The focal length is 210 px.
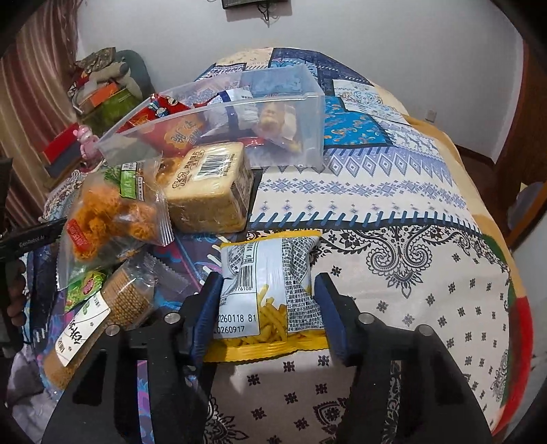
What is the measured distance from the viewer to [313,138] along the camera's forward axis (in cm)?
17.0

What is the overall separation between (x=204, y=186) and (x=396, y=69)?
1.523m

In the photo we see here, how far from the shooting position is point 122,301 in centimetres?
9.5

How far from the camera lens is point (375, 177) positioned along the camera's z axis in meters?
0.177

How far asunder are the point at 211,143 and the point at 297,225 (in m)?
0.110

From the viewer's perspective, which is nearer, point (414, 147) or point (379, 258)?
point (379, 258)

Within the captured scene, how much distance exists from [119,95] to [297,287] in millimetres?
1767

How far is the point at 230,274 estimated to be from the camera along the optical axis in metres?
0.113

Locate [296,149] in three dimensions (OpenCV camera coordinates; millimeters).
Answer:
(26, -70, 181)

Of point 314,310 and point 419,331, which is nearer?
point 419,331

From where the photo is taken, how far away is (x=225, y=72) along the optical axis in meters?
0.457

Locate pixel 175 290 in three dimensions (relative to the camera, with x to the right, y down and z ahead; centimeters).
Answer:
(-6.0, 4.1, 12.4)

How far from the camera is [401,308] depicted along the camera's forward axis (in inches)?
3.83

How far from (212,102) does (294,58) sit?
0.428 m

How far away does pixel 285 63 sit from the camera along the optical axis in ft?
1.444

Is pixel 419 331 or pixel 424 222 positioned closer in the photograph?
pixel 419 331

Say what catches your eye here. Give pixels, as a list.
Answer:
- clear plastic bin [274, 113]

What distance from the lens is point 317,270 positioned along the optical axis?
0.126 metres
